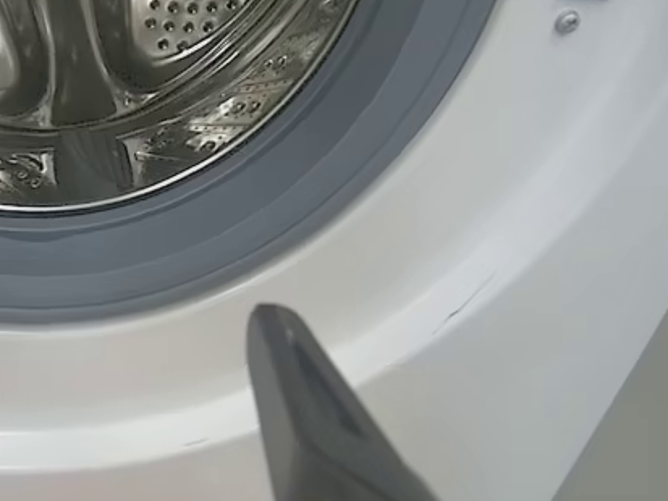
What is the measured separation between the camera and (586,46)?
13.51 inches

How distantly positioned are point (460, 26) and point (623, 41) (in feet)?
0.22

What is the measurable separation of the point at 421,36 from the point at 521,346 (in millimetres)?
167

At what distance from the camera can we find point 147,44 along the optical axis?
570 millimetres

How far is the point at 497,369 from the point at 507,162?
109mm

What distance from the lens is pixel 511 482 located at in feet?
1.59

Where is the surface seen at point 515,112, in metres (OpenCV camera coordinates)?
(0.071, -0.057, 0.353)

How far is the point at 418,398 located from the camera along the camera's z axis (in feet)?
1.36

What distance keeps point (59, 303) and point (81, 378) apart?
0.161ft

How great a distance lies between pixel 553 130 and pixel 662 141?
0.131 feet

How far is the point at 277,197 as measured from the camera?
0.34 meters

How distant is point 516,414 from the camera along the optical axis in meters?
0.45

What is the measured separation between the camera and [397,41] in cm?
32.2

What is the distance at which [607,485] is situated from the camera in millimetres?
779

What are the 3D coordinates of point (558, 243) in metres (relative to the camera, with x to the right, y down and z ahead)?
(0.092, -0.004, 0.380)

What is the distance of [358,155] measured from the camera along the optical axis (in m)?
0.34

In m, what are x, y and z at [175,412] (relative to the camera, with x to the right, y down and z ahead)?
(-0.077, 0.082, 0.396)

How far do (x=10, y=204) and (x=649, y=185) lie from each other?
280mm
